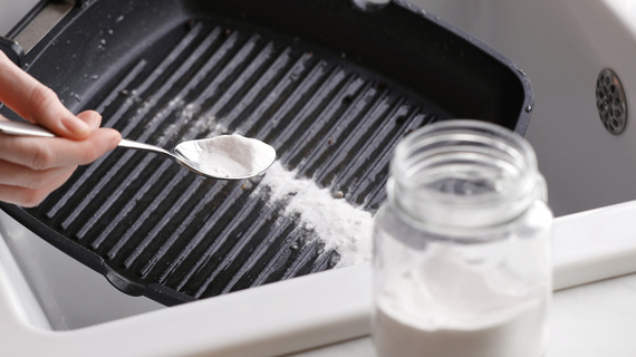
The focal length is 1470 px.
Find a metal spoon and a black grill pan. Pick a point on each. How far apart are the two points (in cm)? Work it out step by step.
Metal spoon: pixel (189, 152), depth ≈ 78.7 cm
Black grill pan: pixel (254, 87), depth ≈ 85.9 cm
Gap across the image ≈ 5.2 cm
Depth gap = 85.9 − 78.7 = 7.2 cm
Total distance = √(gap across the image² + depth gap²) = √(5.2² + 7.2²) = 8.9 cm
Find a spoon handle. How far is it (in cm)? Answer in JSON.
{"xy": [48, 134], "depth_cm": 67.7}
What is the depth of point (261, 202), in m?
0.789
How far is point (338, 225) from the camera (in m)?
0.764
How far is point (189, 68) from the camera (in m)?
0.874
